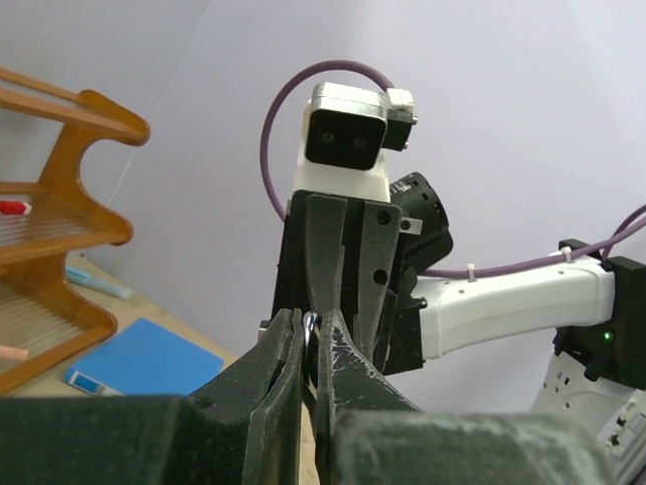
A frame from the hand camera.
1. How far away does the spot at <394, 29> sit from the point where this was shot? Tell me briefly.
Around 72.9 cm.
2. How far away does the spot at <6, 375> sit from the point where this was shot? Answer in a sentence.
The spot at <6, 375> sits about 45.2 cm away.
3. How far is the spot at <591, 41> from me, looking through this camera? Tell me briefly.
68.2 cm, roughly.
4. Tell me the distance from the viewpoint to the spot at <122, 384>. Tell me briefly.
About 52.0 cm.
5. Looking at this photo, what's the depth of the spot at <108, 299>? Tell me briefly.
Approximately 71.4 cm.
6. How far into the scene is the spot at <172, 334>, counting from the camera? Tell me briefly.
67.0 cm, roughly.
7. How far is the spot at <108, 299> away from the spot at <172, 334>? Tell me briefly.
Roughly 13.5 cm.
